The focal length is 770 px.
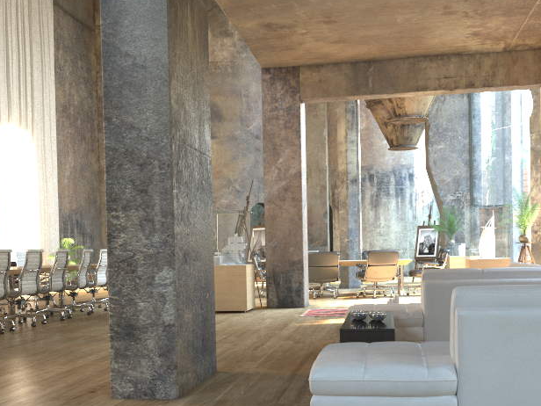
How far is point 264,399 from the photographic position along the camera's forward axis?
4.68m

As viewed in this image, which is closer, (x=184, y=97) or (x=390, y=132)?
(x=184, y=97)

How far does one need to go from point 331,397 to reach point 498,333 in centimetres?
83

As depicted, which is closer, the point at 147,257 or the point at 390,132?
the point at 147,257

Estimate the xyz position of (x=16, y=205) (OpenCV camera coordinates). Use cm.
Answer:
(-684, 6, 2055)

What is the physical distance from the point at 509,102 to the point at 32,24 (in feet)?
54.2

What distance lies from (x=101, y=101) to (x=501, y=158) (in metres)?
26.4

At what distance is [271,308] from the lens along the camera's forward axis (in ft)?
40.7

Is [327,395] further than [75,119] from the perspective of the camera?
No

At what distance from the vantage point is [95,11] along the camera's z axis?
2765cm

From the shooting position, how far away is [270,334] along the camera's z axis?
8.44m

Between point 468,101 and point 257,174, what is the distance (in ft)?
32.3

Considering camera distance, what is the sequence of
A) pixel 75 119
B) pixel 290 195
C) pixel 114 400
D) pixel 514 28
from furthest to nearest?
pixel 75 119 → pixel 290 195 → pixel 514 28 → pixel 114 400

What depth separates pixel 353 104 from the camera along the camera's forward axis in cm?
1865

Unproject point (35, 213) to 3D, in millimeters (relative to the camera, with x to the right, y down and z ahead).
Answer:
(-6656, 284, 21639)

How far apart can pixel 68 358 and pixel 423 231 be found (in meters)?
16.0

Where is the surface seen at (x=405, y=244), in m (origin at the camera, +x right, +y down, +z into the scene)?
(4.41, 1.39, 25.54)

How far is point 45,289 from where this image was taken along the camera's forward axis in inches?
433

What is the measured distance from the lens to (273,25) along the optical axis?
10336mm

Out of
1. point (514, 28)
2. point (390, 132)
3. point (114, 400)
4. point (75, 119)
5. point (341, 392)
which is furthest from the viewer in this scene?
point (75, 119)

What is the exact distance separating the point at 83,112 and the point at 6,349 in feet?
63.9

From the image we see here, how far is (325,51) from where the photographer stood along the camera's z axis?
1172cm

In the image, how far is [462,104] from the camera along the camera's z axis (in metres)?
18.5
